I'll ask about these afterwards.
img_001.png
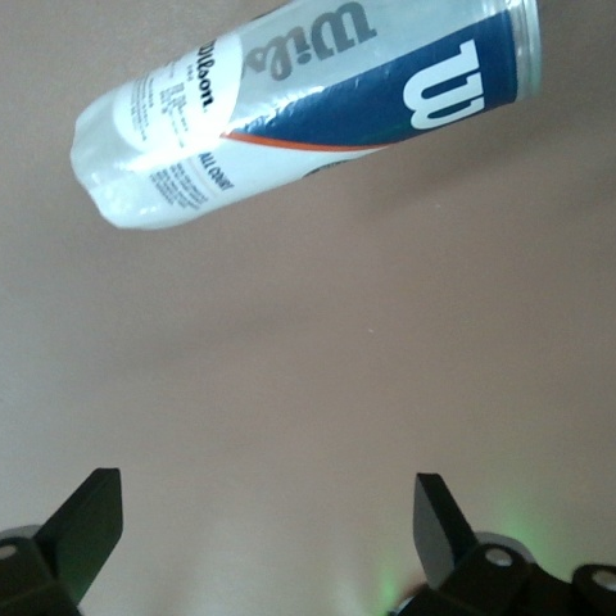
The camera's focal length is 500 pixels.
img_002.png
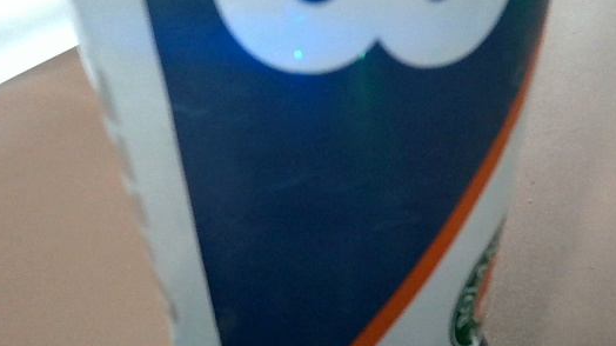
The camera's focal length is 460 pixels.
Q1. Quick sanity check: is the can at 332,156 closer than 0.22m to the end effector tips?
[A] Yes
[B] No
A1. A

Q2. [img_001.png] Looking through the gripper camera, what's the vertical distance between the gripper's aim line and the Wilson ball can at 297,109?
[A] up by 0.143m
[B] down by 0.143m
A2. A

